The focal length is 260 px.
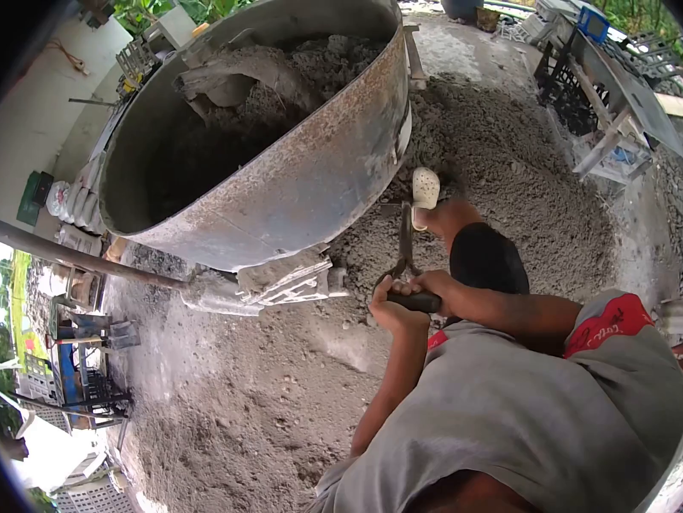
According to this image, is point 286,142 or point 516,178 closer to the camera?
point 286,142

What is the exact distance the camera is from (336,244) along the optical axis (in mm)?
1271

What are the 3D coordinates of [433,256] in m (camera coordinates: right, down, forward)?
(0.413, -0.003, 1.126)

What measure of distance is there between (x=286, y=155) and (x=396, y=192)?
2.291 ft

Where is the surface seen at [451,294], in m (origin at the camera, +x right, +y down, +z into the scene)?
(0.178, 0.061, 0.397)

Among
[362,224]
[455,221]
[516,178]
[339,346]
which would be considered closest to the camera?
[455,221]

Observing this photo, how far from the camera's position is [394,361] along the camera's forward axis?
1.246 feet

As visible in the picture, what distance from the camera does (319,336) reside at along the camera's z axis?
1.350 metres

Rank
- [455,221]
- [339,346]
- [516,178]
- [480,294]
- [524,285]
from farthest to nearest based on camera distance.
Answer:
[339,346] → [516,178] → [455,221] → [524,285] → [480,294]

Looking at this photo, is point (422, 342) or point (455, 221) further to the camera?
point (455, 221)

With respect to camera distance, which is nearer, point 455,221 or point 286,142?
point 286,142

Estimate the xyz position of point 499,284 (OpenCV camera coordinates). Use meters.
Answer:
(0.321, 0.054, 0.464)

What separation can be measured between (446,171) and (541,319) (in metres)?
0.937

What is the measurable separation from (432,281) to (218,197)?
17.45 inches

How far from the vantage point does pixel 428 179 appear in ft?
3.057

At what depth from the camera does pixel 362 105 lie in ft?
1.685

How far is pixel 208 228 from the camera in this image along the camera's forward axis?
57.2cm

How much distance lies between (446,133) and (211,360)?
6.233 ft

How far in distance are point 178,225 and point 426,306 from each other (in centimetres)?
54.8

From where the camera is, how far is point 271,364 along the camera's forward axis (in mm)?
1379

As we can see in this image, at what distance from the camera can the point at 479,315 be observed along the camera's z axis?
36.1 cm

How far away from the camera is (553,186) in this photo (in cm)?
85.7

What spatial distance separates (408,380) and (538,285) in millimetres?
991
